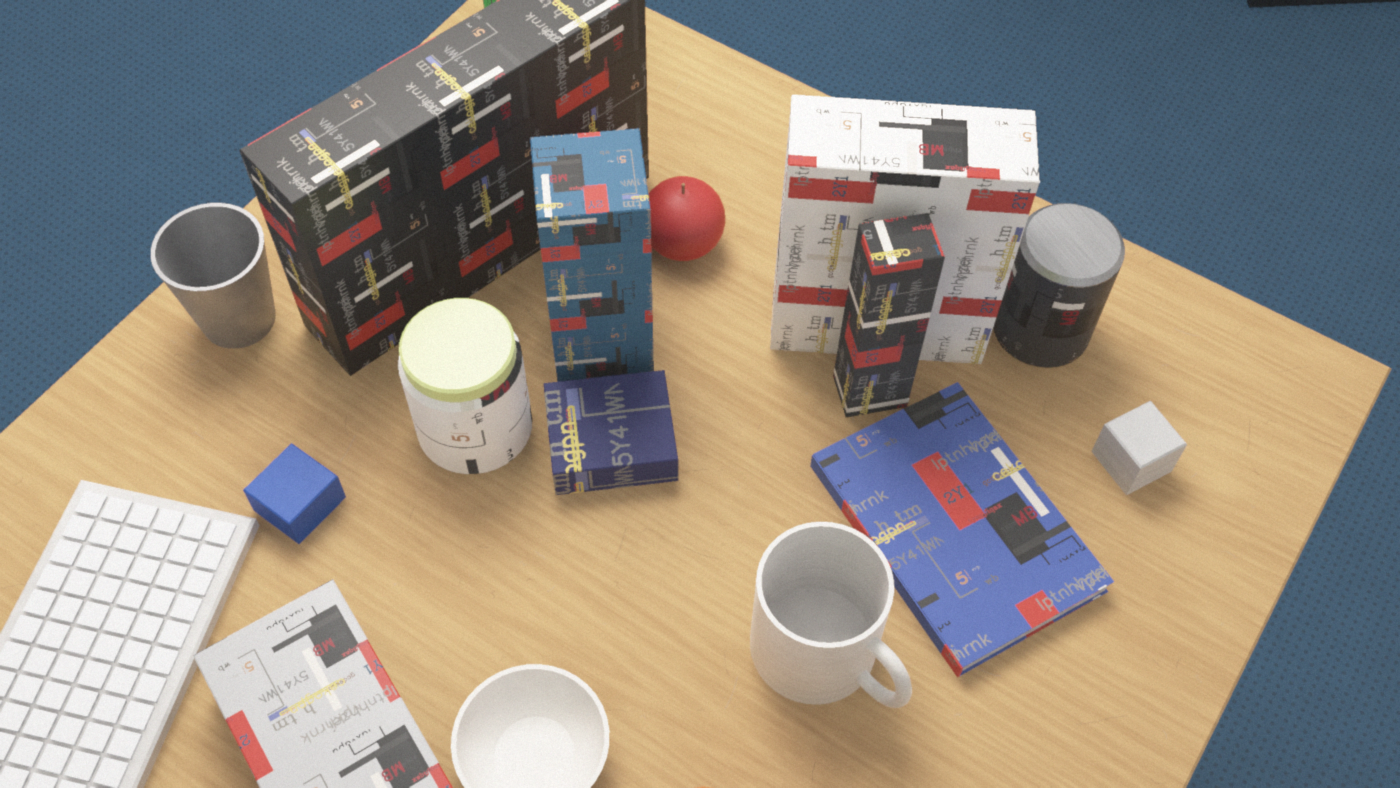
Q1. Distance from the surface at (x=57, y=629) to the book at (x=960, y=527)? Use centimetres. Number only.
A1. 60.5

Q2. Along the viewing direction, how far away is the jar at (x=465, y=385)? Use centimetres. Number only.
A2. 95.7

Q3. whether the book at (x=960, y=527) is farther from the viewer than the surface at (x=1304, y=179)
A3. nope

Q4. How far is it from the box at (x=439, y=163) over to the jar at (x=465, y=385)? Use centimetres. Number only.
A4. 15.8

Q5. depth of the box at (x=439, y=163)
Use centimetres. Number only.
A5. 99.6

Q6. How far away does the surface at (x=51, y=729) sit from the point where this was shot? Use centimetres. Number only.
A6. 92.7

